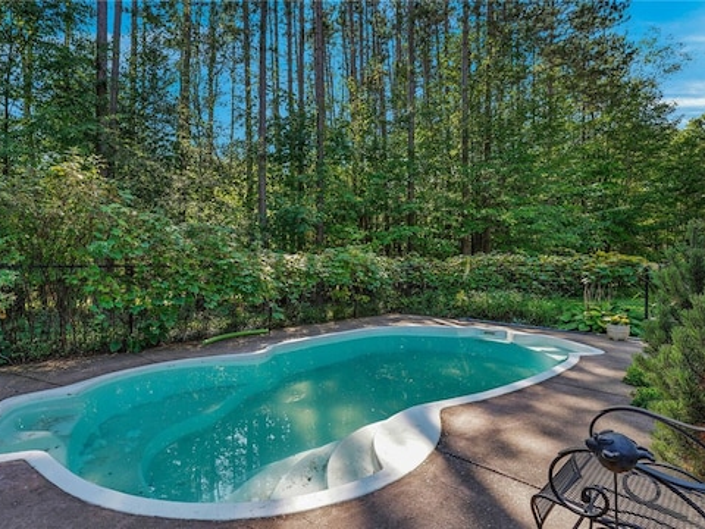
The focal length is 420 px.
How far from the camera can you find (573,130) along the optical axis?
48.8 feet

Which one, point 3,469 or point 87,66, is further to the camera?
point 87,66

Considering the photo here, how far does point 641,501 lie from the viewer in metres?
1.72

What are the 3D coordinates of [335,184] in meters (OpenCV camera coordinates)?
(-0.53, -2.29, 11.95)

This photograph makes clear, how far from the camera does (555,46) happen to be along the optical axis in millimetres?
14606

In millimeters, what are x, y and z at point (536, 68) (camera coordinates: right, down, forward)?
(6335, -6852, 15376)

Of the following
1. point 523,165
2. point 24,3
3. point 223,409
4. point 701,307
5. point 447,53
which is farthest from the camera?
point 447,53

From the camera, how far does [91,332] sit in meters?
5.21

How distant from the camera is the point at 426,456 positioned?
9.04ft

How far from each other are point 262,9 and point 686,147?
13.8 metres

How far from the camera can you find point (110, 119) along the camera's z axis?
8.26 metres

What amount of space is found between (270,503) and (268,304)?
16.7 ft

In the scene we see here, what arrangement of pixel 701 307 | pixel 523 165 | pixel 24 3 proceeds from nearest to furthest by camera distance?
pixel 701 307 < pixel 24 3 < pixel 523 165

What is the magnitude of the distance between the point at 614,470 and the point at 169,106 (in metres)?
12.0

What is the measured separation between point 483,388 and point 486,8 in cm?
1376

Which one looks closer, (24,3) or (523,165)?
(24,3)

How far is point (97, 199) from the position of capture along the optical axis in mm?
5109

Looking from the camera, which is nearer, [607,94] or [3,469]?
[3,469]

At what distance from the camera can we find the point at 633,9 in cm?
1457

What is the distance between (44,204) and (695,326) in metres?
6.12

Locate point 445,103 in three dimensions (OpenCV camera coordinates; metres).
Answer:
(3.09, -5.46, 14.60)

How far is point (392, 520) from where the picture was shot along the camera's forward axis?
6.76 feet

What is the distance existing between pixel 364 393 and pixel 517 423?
7.04ft
